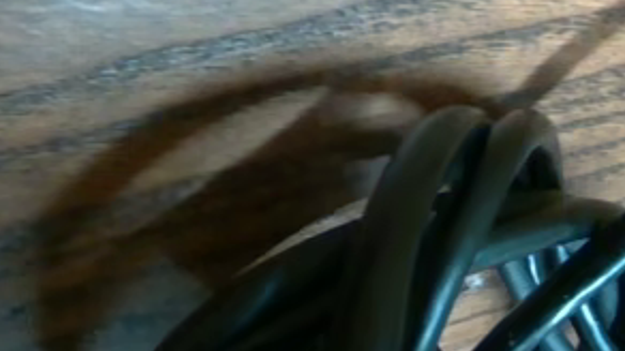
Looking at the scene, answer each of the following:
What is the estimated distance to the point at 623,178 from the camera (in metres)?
0.111

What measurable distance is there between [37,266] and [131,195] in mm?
12

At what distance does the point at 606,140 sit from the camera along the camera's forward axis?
104 millimetres

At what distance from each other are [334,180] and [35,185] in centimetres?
3.3

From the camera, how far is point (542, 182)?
0.304 ft

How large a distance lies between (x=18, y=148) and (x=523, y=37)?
2.35 inches

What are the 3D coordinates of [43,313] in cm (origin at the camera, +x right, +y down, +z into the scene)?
(-2.9, 1.5, 7.9)

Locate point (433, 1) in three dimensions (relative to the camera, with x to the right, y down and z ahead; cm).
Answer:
(1.4, -2.0, 7.8)

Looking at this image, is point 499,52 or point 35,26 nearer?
point 35,26

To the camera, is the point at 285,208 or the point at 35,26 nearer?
the point at 35,26

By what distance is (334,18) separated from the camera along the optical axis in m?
0.074

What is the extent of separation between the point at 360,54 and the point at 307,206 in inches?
0.79

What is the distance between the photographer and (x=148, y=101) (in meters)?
0.071

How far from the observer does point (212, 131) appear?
0.075m

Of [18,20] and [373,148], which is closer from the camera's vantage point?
[18,20]

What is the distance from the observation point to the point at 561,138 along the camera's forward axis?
0.325ft

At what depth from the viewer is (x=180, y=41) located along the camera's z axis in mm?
69

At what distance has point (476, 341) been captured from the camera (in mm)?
116

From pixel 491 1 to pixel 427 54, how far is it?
0.010 meters

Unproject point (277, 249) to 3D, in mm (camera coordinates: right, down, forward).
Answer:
(-4, 9, 88)

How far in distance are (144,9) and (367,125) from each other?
3.0 cm
